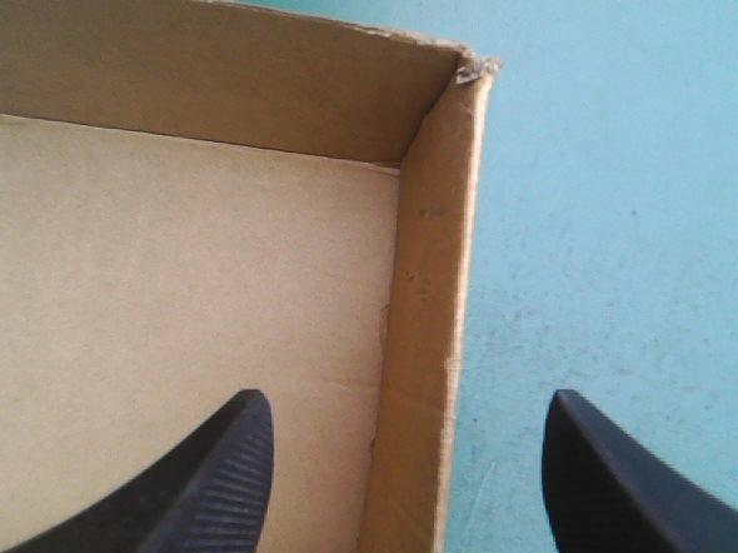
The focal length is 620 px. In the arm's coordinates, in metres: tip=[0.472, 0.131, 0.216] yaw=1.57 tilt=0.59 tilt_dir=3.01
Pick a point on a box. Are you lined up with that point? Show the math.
Box: pixel (238, 184)
Spot straight below the gripper: (374, 420)
Offset right in the image ≈ -0.059 m
Offset up in the image ≈ 0.095 m
Image right, in the arm's axes = (cos(yaw), sin(yaw)) = (cos(1.57), sin(1.57)) = (0.001, 1.000)
Image up, in the arm's axes = (-sin(yaw), cos(yaw)) = (-1.000, 0.001)
Move = offset right × image right + offset up × image up = -0.059 × (0.001, 1.000) + 0.095 × (-1.000, 0.001) = (-0.095, -0.059) m
Goal = tip + move = (0.472, 0.131) + (-0.095, -0.059) = (0.377, 0.072) m
Length of the move = √((-0.095)² + (-0.059)²) = 0.112 m
Lined up (within 0.02 m)? 0.112 ≥ 0.02, so no
